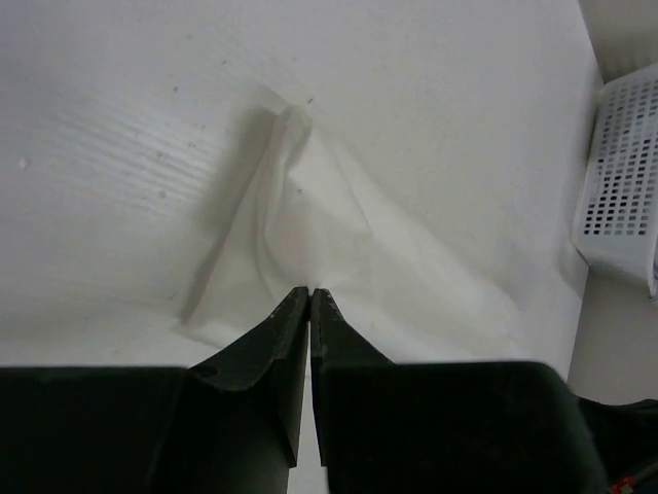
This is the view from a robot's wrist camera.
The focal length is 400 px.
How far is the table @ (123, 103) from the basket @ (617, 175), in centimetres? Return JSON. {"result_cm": 66.8}
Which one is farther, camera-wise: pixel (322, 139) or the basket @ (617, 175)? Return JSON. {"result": "basket @ (617, 175)"}
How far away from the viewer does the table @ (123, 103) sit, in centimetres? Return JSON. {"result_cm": 15.7}
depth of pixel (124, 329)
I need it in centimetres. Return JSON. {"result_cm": 16.8}
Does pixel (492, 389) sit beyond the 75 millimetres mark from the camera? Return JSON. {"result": false}
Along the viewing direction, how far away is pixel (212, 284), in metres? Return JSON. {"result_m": 0.193}
